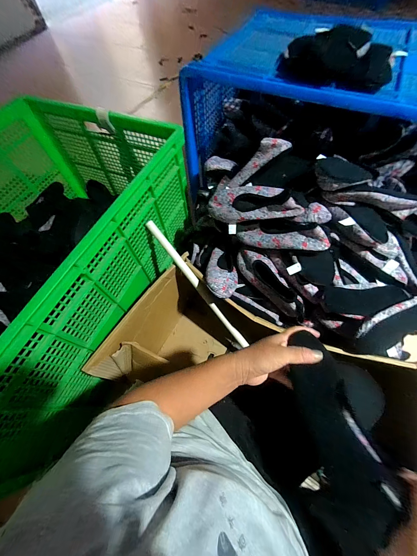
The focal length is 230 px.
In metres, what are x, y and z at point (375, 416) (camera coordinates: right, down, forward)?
(0.324, 0.268, 0.446)

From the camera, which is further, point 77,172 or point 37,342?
point 77,172

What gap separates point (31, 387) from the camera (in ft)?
1.622

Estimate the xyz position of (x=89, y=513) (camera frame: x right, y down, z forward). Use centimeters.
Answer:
(-8.1, 16.1, 15.7)

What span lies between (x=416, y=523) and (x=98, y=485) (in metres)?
0.331

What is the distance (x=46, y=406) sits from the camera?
55.2cm

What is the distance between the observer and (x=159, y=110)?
2.276 m

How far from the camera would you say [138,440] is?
26.1 centimetres

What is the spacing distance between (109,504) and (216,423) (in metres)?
0.281

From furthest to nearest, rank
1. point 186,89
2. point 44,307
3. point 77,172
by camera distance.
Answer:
point 77,172
point 186,89
point 44,307

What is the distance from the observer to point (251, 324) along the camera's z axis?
0.798 metres

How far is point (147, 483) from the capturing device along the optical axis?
0.704ft

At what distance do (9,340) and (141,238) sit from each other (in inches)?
15.85

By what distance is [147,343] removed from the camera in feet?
2.631

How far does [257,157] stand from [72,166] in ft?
2.891

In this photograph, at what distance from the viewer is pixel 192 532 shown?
20.2cm

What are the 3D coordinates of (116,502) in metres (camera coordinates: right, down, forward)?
(-0.070, 0.172, 0.176)

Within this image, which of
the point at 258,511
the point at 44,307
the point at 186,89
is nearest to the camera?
the point at 258,511

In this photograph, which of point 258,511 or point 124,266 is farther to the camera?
point 124,266

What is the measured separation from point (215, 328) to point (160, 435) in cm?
65.5

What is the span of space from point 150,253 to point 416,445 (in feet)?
2.636

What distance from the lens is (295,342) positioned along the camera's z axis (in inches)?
23.96

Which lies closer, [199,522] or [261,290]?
[199,522]
